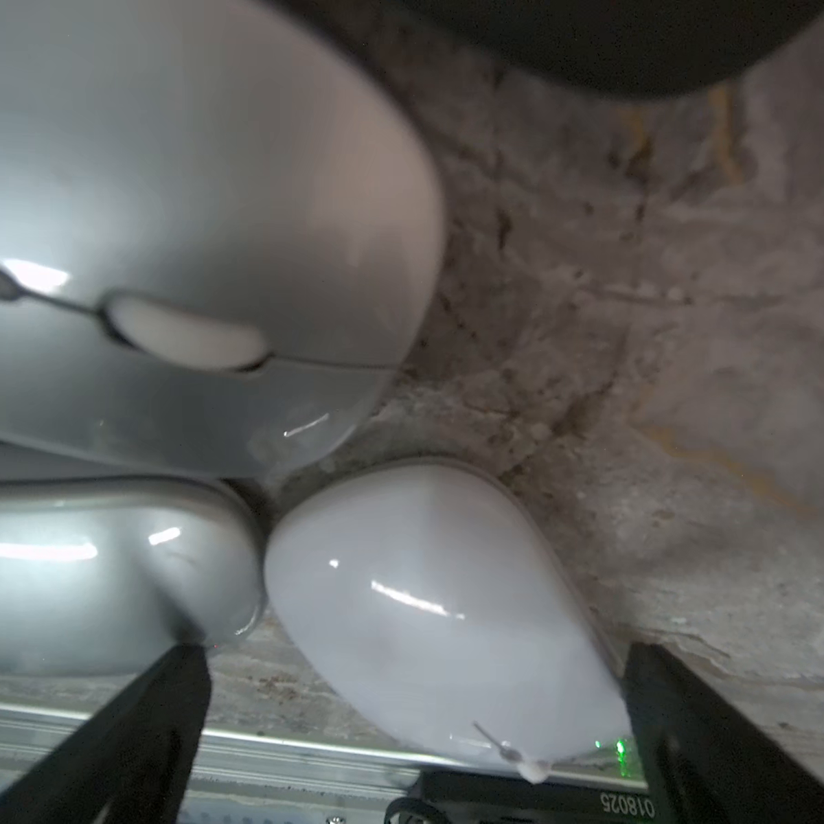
<question>Does the mouse at pixel (118, 207) appear on the right-hand side relative to the gripper?</question>
<answer>nope</answer>
<question>Guess how far the mouse at pixel (118, 207) is from the lens. I need it in centimetres. A rough figure will do.</question>
<answer>4</answer>
<question>Relative to the claw's center line in the wrist camera, how far up or down is the mouse at pixel (118, 207)? I need it in centimetres. A rough figure will do. Count down as positive.</question>
<answer>-8</answer>
